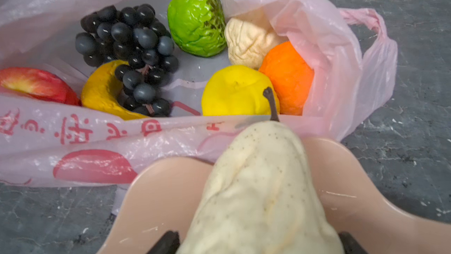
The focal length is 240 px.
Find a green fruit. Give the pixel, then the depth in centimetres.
196,22, 25.3 cm

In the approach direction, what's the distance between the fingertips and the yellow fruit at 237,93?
9.6 cm

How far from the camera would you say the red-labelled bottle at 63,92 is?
This image doesn't seem to have a red-labelled bottle in it.

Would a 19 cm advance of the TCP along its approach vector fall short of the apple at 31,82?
No

